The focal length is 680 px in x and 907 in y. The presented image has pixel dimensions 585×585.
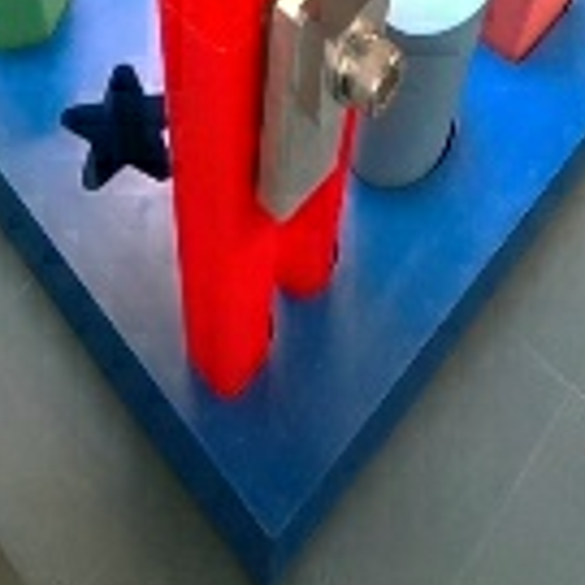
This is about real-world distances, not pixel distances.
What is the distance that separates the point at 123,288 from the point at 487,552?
0.14 meters

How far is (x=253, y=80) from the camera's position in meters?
0.12

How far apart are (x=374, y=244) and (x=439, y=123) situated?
0.116ft

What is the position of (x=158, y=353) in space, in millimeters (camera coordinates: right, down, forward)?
(-40, 14, 201)

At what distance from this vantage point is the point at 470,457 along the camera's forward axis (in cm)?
25.0

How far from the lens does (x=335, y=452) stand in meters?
0.19

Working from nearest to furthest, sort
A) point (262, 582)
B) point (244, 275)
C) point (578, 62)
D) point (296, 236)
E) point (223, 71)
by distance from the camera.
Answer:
point (223, 71)
point (244, 275)
point (296, 236)
point (262, 582)
point (578, 62)

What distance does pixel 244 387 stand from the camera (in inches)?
7.82

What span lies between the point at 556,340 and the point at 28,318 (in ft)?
0.67

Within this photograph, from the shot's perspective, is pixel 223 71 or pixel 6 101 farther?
pixel 6 101

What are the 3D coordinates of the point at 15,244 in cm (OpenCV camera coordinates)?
(-11.4, -1.5, 26.6)

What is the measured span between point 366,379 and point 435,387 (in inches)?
2.56

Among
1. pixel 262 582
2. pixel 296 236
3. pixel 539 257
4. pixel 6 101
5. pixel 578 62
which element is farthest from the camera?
pixel 539 257

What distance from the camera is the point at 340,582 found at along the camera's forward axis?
22.8 cm

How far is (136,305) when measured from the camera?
20.7 centimetres

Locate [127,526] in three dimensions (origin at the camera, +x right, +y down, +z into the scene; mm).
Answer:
(-56, 60, 228)

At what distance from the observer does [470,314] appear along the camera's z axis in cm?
24.8

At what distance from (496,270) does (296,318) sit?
77 mm

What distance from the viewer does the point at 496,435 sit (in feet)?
0.83

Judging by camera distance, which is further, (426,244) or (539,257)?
(539,257)

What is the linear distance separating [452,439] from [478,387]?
20 millimetres

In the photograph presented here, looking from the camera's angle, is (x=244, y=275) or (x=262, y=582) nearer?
(x=244, y=275)

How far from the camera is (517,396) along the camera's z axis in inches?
10.30
